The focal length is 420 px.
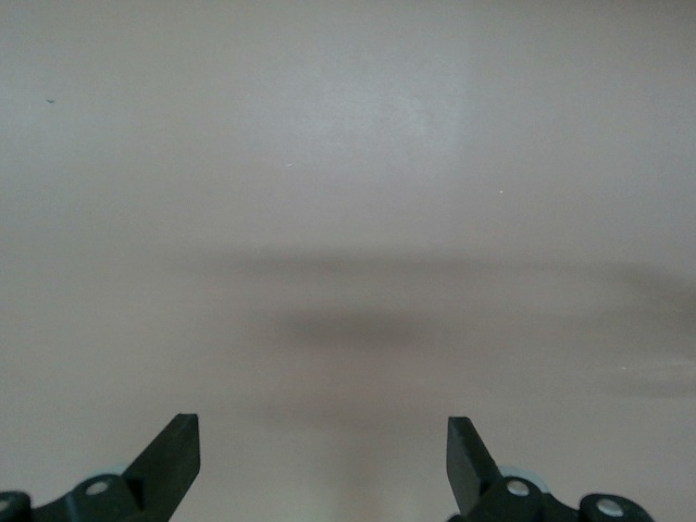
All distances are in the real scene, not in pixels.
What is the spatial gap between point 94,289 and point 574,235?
64.6 cm

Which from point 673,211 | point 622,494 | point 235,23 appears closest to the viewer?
point 235,23

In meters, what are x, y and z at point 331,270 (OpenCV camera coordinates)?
(-0.027, 0.006, 0.559)

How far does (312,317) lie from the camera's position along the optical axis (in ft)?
1.884

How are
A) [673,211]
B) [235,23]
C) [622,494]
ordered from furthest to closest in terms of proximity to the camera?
[622,494], [673,211], [235,23]

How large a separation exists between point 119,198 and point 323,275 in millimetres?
284

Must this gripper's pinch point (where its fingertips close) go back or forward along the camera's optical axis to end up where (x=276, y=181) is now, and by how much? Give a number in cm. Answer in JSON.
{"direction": "forward", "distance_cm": 37.1}

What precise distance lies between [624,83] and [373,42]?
0.304 meters

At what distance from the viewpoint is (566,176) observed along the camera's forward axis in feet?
1.721

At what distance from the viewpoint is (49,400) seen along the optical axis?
0.611m

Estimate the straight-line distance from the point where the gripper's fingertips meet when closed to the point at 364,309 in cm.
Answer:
40.7

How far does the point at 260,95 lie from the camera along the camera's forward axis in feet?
1.683

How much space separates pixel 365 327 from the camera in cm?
57.6

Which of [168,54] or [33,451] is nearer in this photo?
[168,54]

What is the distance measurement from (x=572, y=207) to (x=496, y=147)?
125 mm

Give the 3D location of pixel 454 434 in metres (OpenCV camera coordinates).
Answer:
(0.035, 0.058, 0.144)

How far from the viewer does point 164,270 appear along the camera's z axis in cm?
56.5

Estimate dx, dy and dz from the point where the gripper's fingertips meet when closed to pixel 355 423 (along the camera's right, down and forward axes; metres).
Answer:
(0.016, 0.166, 0.443)

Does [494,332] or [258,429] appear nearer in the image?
[494,332]

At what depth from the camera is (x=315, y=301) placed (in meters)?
0.569

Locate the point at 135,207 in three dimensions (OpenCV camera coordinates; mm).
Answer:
(-282, -76, 547)

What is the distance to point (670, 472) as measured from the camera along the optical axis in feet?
2.011

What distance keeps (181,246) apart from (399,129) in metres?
0.321

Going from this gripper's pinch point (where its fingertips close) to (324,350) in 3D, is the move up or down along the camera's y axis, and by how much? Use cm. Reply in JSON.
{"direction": "down", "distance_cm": 5.6}

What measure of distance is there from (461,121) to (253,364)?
1.391 feet

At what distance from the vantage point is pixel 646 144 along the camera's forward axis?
0.513 metres

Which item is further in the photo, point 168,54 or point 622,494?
point 622,494
